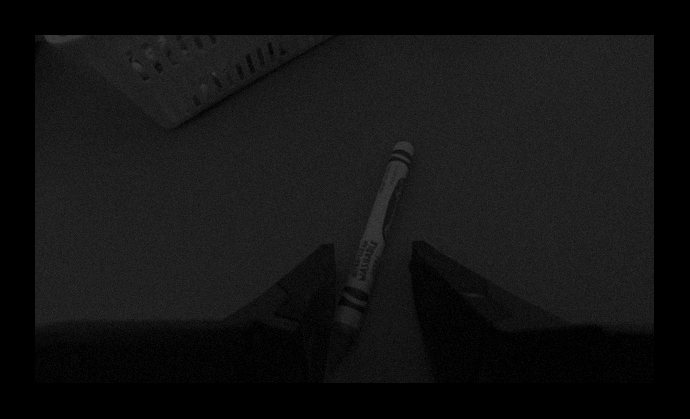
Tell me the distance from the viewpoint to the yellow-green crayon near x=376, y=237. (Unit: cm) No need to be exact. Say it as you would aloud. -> Ten centimetres.
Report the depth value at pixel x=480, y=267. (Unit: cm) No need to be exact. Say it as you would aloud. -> Nine centimetres.
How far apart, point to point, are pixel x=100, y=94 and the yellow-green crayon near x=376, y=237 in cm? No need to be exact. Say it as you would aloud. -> Seventeen centimetres.
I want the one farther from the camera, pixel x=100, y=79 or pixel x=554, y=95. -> Pixel x=100, y=79.
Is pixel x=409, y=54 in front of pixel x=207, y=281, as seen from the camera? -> No.
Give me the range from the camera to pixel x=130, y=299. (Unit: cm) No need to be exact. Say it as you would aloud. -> Ten centimetres.
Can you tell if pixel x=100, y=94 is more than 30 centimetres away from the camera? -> No.
